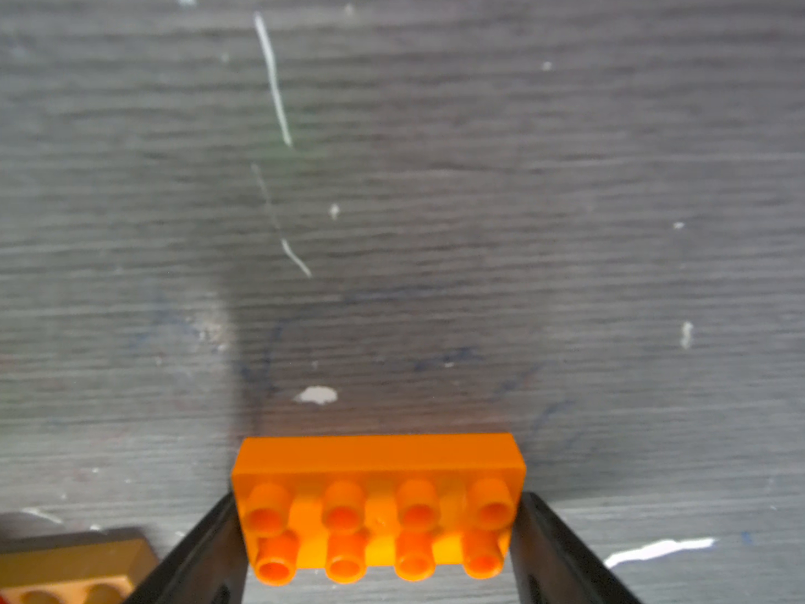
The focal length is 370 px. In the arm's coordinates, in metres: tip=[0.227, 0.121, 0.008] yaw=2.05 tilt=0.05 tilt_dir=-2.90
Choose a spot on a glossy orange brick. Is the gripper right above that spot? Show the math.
Glossy orange brick: at (375, 457)
Spot straight below the gripper: (395, 509)
Error right in the picture: about -0.005 m
Error up in the picture: about 0.023 m
Picture right, in the arm's axes = (cos(yaw), sin(yaw)) = (cos(2.05), sin(2.05)) = (-0.461, 0.887)
Picture up, in the arm's axes = (-sin(yaw), cos(yaw)) = (-0.887, -0.461)
Move = error right * picture right + error up * picture up = -0.005 * (-0.461, 0.887) + 0.023 * (-0.887, -0.461) = (-0.018, -0.015) m
Target = tip + move = (0.227, 0.121) + (-0.018, -0.015) = (0.209, 0.106) m
Distance to move = sqrt((-0.018)^2 + (-0.015)^2) = 0.023 m
Lined up (within 0.02 m)? 0.023 >= 0.02, so no
